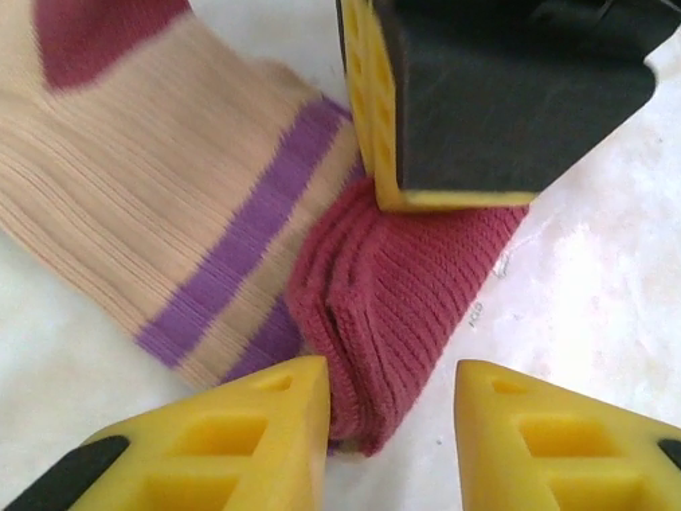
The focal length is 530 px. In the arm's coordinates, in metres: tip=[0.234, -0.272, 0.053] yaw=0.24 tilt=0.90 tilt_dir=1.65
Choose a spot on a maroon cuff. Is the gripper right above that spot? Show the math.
Maroon cuff: at (398, 296)
Where the gripper would land: (377, 392)
Offset right in the image ≈ 0.005 m
Offset up in the image ≈ 0.021 m
Image right, in the arm's axes = (cos(yaw), sin(yaw)) = (cos(0.24), sin(0.24)) = (0.971, 0.238)
Image up, in the arm's axes = (-sin(yaw), cos(yaw)) = (-0.238, 0.971)
Move = offset right × image right + offset up × image up = 0.005 × (0.971, 0.238) + 0.021 × (-0.238, 0.971) = (0.000, 0.022) m
New position = tip + move = (0.234, -0.272) + (0.000, 0.022) = (0.234, -0.250) m
Length of the move = √(0.000² + 0.022²) = 0.022 m
Lined up (within 0.02 m)? 0.022 ≥ 0.02, so no
